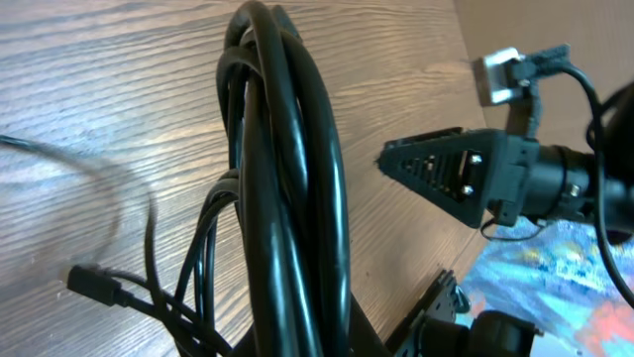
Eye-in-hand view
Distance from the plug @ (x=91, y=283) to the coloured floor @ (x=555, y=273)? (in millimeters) Close to 1037 millimeters.
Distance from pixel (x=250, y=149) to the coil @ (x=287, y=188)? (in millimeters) Close to 11 millimeters.
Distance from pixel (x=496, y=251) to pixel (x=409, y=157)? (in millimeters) Close to 901 millimeters.
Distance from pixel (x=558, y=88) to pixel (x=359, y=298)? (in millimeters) Close to 685 millimeters.
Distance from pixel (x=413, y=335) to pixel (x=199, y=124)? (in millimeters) Close to 408 millimeters.
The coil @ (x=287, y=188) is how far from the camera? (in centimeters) Somewhere near 6.6 centimeters.
